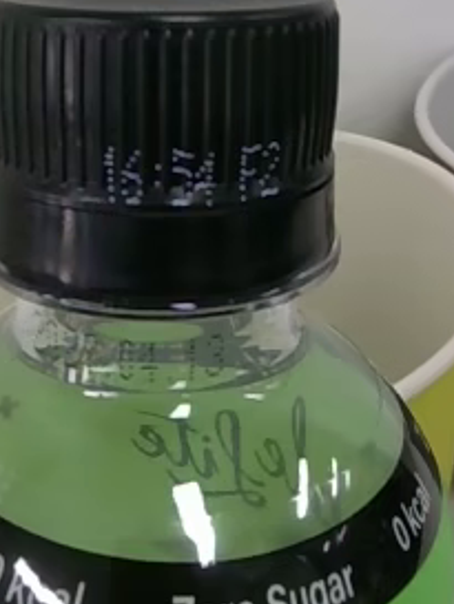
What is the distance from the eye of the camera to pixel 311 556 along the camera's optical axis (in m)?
0.09

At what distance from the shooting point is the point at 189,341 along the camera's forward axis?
0.09m

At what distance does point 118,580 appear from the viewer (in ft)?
0.27

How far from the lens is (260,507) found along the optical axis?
0.09m

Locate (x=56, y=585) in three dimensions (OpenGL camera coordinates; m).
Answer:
(-0.016, -0.027, -0.082)

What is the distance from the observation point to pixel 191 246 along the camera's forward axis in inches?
3.27

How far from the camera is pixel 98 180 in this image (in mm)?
81

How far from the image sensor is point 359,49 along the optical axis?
435 millimetres

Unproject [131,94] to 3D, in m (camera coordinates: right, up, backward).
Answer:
(-0.009, 0.019, -0.077)

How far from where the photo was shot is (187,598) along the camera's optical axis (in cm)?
8.3

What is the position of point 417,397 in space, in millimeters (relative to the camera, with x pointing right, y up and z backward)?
(57, -28, -270)

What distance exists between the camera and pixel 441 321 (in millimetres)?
356
